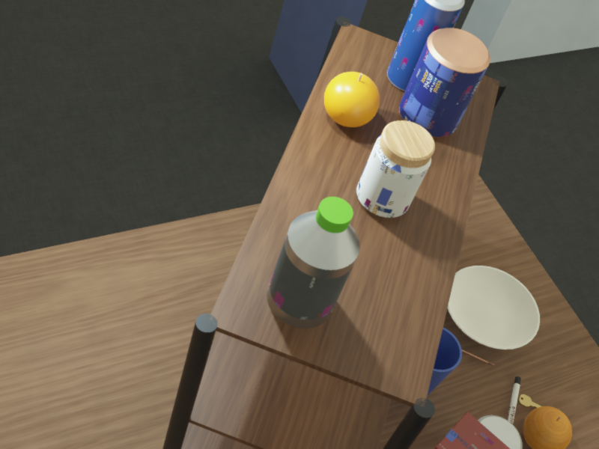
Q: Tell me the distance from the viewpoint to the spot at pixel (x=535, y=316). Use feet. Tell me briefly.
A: Close to 4.6 ft.
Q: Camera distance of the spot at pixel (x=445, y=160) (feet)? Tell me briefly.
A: Maybe 3.5 ft.
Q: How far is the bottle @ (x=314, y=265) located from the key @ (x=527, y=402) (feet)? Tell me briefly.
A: Roughly 2.2 ft in a straight line.
